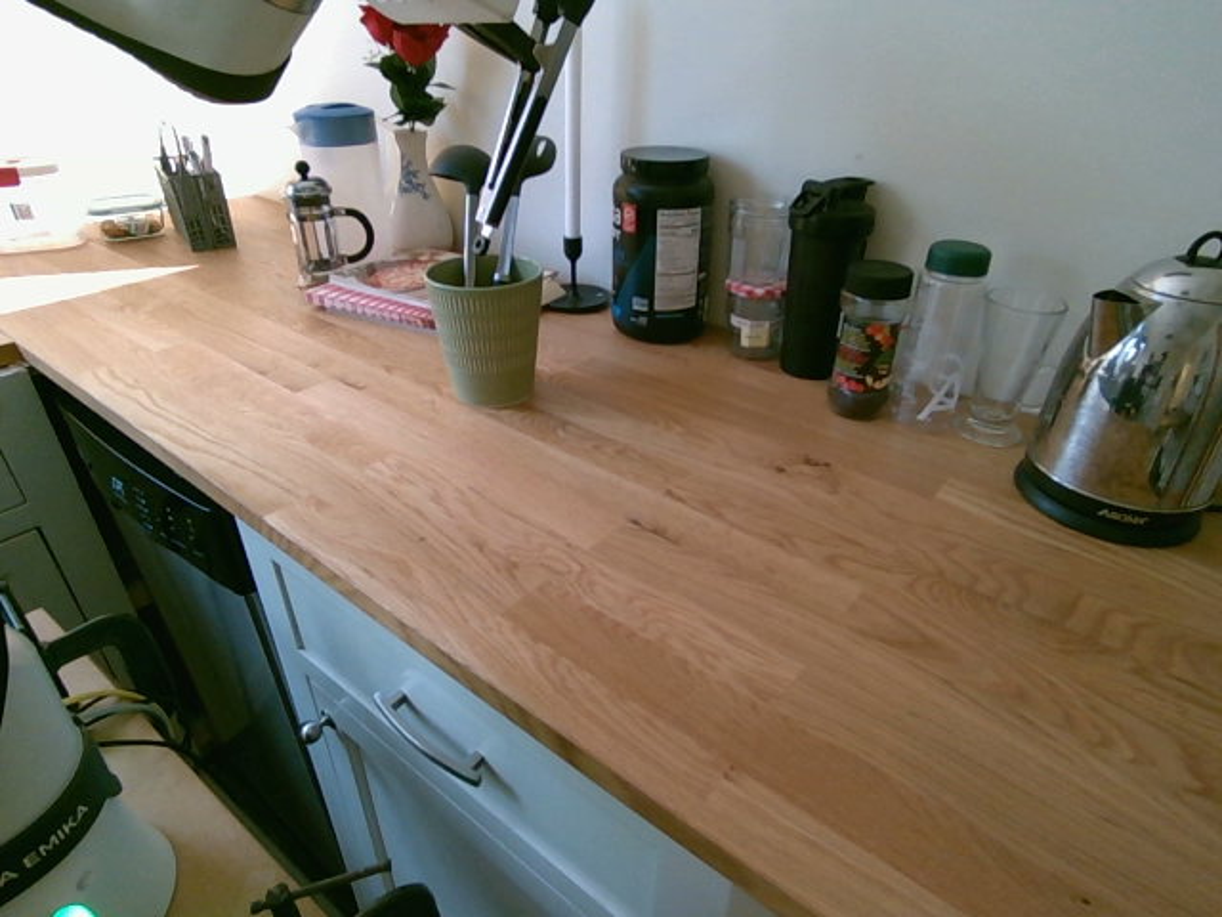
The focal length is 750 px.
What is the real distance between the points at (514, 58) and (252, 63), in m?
0.286
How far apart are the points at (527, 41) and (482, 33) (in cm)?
4.9
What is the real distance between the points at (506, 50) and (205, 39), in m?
0.297
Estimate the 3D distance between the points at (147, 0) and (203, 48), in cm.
3.9
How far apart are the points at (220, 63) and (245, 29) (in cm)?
2.9
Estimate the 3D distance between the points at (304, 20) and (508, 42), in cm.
24.0
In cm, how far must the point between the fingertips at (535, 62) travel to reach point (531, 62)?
1.4
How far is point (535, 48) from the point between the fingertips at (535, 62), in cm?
1.6
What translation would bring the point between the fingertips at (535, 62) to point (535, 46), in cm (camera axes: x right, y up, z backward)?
0.2, 0.6, 1.6
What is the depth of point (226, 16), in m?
0.477
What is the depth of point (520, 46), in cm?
70.6
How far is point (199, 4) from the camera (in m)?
0.466
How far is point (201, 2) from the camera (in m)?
0.467
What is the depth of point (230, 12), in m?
0.477
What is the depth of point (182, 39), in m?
0.474
